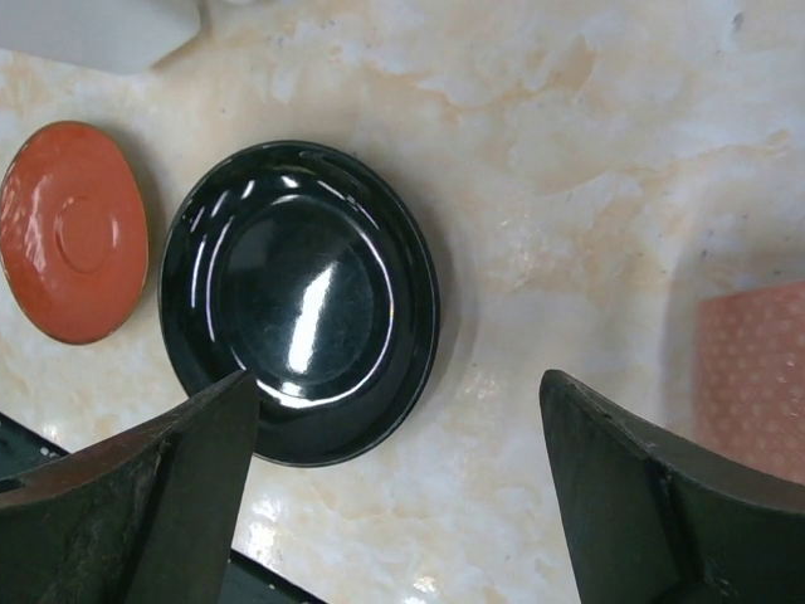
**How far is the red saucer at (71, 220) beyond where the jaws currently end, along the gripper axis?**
Along the tool axis, the red saucer at (71, 220) sits beyond the tool tip by 15.4 centimetres.

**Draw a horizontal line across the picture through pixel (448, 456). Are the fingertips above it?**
Yes.

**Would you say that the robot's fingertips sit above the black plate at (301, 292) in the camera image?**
No.

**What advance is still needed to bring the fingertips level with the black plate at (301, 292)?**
The axial distance from the jaws to the black plate at (301, 292) is 9.3 centimetres.

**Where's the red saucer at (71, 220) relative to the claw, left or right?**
Relative to my fingers, the red saucer at (71, 220) is on my left.

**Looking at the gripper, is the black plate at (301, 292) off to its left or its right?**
Aligning the TCP with the black plate at (301, 292) requires a shift to the left.

